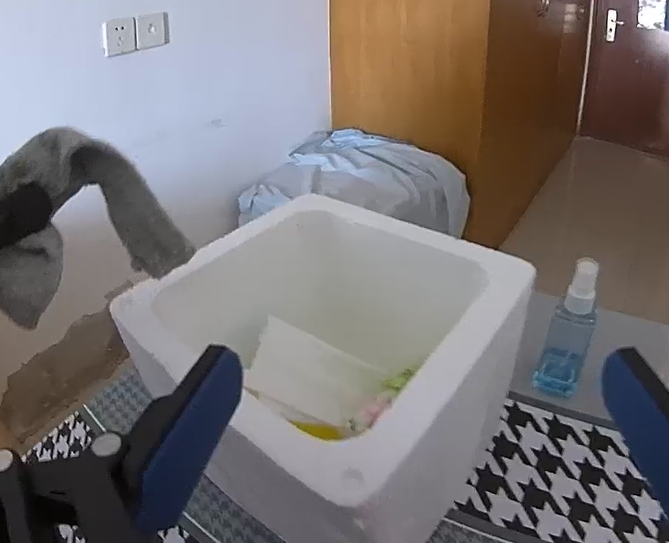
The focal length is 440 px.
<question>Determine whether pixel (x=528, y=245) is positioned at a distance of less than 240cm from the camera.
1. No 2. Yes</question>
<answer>2.</answer>
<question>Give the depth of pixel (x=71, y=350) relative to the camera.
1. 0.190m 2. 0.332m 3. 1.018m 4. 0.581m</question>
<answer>3.</answer>
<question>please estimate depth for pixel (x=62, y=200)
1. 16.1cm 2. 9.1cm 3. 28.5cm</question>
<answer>1.</answer>
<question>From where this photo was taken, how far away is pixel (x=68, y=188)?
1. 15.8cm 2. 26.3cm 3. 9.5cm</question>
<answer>1.</answer>
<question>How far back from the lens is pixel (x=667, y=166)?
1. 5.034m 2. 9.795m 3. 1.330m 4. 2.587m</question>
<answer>4.</answer>
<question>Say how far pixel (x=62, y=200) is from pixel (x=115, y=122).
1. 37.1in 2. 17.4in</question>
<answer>1.</answer>
